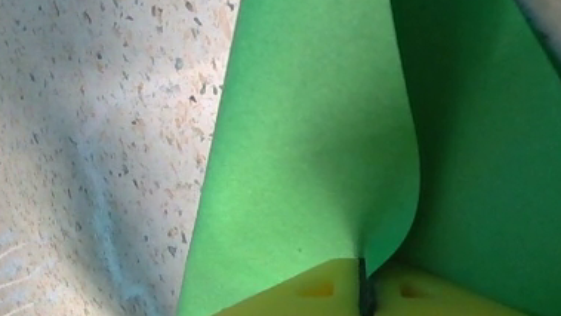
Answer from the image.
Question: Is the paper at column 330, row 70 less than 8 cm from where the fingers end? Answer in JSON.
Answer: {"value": true}

